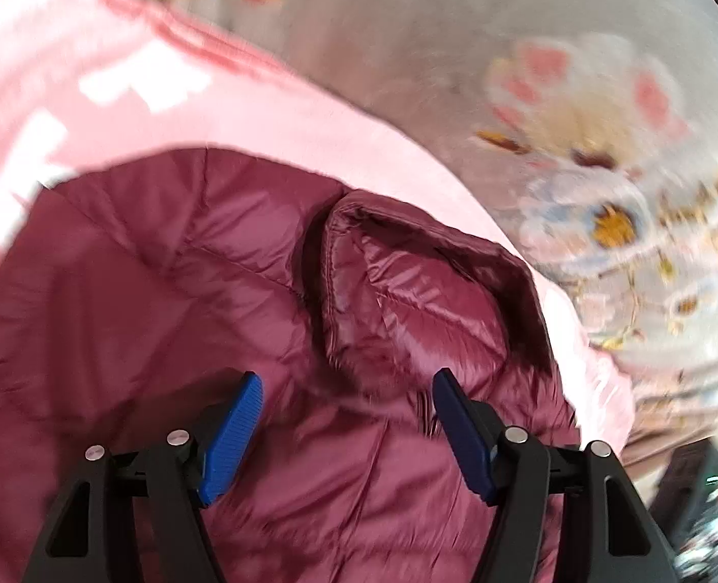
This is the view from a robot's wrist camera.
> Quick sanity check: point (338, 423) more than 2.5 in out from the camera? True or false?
true
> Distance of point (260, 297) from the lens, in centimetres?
~15.1 cm
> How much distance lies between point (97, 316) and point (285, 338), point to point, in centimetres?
~9.5 cm
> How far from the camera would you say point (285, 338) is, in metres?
~0.154 m
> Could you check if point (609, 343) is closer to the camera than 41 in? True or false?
true
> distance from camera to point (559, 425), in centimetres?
~26.4 cm
